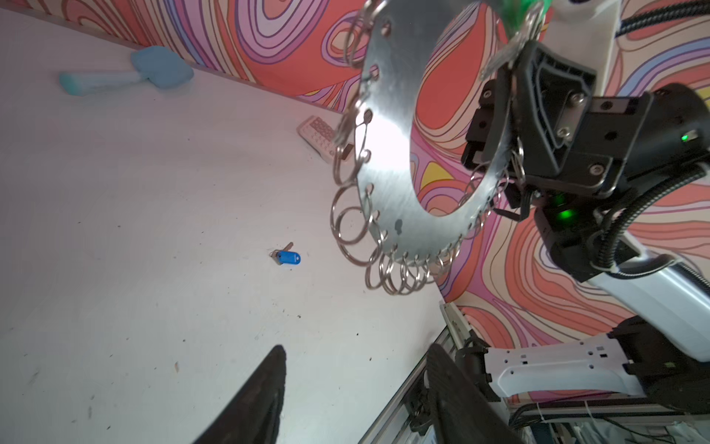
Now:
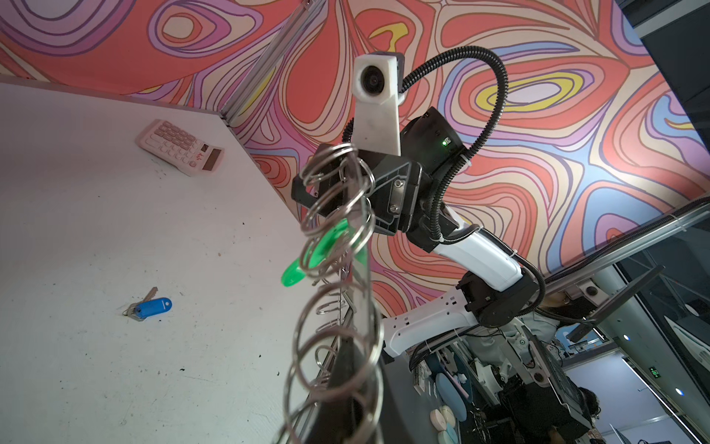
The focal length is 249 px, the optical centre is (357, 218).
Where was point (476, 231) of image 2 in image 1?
[670, 266]
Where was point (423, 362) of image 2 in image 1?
[528, 429]
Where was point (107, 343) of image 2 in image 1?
[257, 273]
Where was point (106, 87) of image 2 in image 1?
[285, 89]
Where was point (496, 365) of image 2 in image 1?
out of view
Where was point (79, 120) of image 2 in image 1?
[267, 109]
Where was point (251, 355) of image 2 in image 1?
[350, 330]
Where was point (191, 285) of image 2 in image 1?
[315, 250]
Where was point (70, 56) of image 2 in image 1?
[271, 64]
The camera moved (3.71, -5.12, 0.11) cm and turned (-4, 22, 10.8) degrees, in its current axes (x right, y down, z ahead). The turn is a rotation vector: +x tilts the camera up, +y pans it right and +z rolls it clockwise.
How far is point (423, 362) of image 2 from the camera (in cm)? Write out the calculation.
In image 1: (528, 429)
Lens distortion: small, but non-square pixels can throw off triangulation
Depth ≈ 90.5 cm
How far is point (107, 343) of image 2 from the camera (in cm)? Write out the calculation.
In image 1: (257, 273)
Lens distortion: small, but non-square pixels can throw off triangulation
Depth ≈ 31.9 cm
